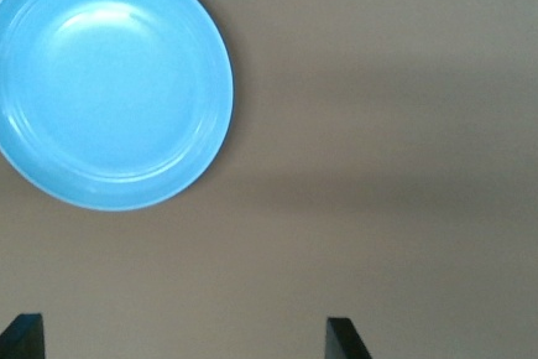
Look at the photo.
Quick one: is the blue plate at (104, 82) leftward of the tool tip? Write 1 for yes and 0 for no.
1

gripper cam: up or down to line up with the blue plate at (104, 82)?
up

